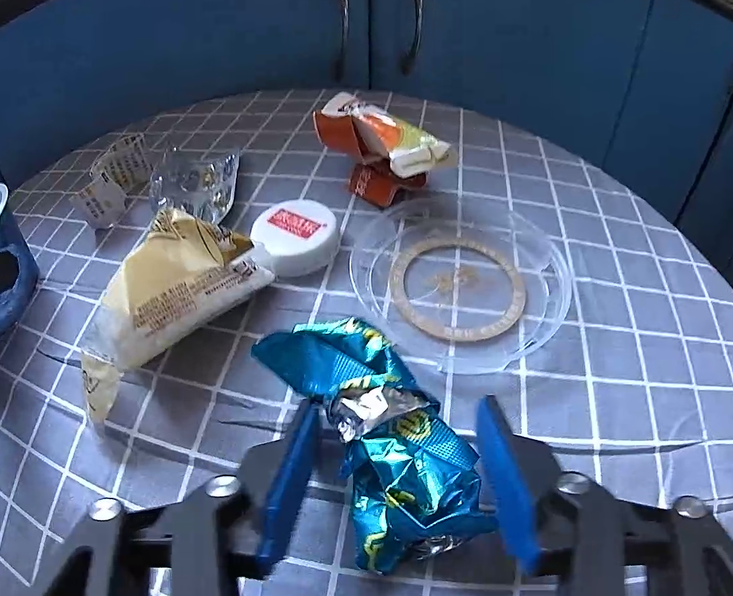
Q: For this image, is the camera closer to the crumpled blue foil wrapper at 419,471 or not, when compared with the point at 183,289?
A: Yes.
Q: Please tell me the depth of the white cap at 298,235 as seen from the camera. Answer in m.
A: 0.173 meters.
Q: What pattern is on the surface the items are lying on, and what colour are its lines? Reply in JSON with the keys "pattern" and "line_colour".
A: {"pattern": "grid", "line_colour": "white"}
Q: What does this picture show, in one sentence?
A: A gripper with blue-padded fingers reaches towards a crumpled shiny blue wrapper on a round table scattered with other packaging, a white cap and a clear plastic lid.
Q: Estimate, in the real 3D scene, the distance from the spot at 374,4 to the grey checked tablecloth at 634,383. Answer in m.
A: 0.343 meters.
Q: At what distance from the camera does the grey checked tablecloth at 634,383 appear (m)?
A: 0.134 meters.
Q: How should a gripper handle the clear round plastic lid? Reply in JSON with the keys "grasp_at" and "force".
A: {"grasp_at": "the rim", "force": "gentle"}
